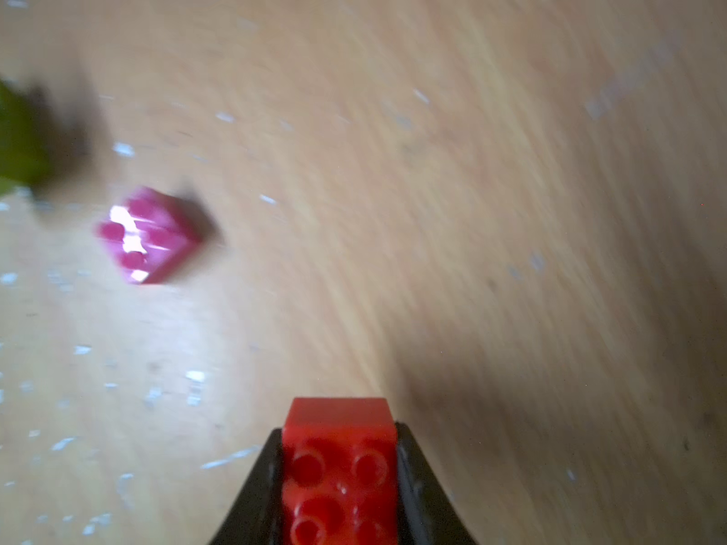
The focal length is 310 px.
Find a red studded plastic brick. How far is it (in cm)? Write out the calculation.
Location: (337, 434)
Edges: (285, 471), (395, 471)
Size in pixels = 395 − 285 = 110 px
Physical size ≈ 2.7 cm
Depth = focal length × physical size ÷ size in pixels = 310 × 2.7 ÷ 110 = 7.6 cm
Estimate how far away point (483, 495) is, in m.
0.14
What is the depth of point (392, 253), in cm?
14.8
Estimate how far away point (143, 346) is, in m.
0.16
